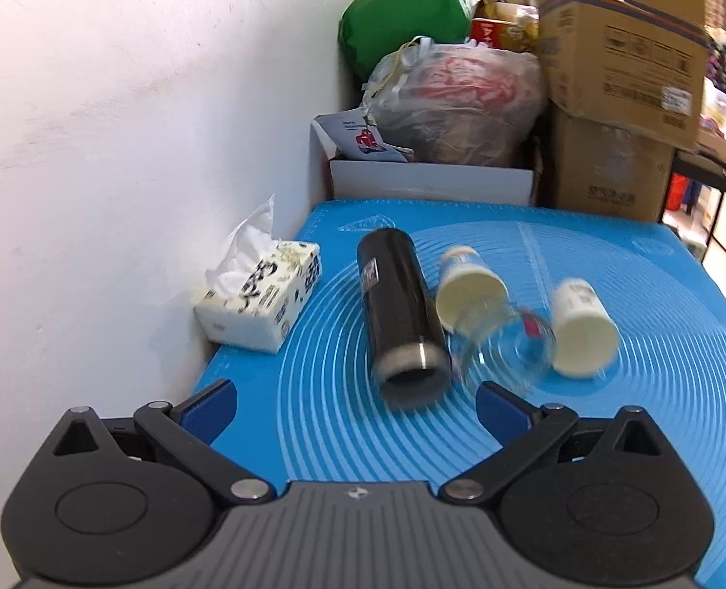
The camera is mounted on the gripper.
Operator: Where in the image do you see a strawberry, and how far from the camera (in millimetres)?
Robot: I don't see a strawberry.
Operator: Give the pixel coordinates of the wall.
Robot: column 114, row 149
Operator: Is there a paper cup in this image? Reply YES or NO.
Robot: YES
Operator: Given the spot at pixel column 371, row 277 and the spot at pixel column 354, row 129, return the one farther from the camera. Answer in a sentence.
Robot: My answer is the spot at pixel column 354, row 129.
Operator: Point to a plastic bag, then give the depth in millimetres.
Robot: column 456, row 100, 592 millimeters
